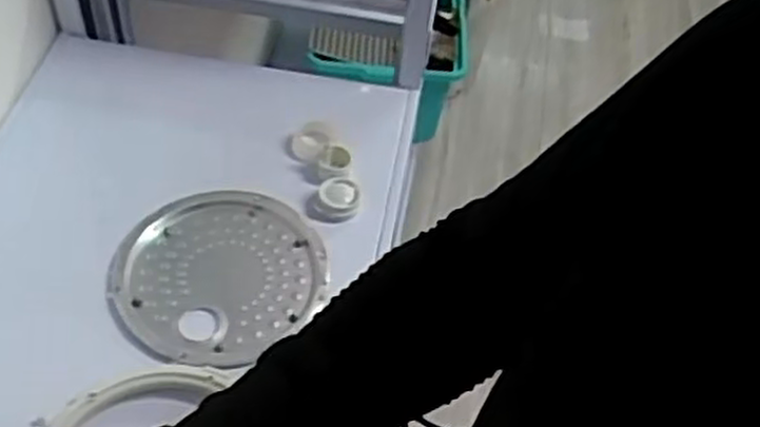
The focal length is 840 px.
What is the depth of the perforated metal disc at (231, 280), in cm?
74.4
